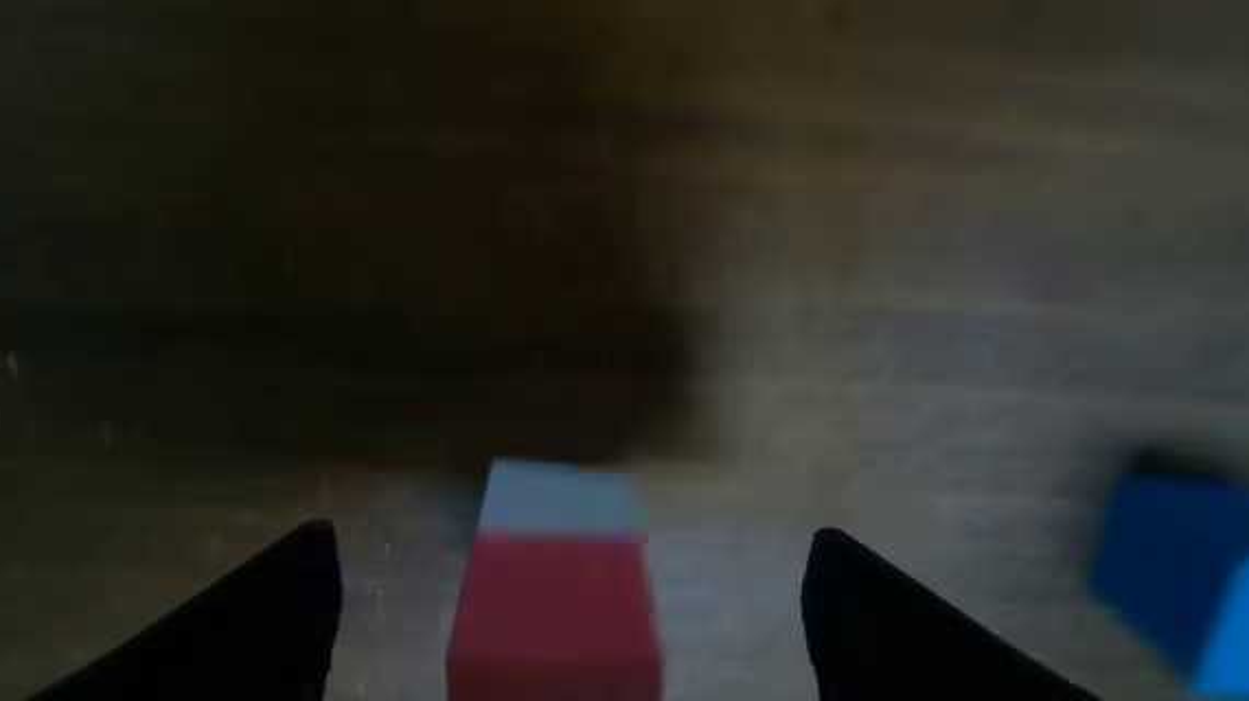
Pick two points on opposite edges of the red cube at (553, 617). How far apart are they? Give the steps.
Physical span ≈ 2.5 cm
Edges: (456, 617), (651, 617)
Span in the image = 651 - 456 = 195 px
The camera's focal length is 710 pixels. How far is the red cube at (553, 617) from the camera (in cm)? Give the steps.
Distance = focal length * physical span / span in the image = 710 * 2.5 / 195 = 9.1 cm
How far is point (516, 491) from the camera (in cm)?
12.2
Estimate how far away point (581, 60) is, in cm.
11.5
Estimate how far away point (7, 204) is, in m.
0.121
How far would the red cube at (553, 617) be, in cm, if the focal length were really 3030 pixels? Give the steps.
Distance = focal length * physical span / span in the image = 3030 * 2.5 / 195 = 38.8 cm
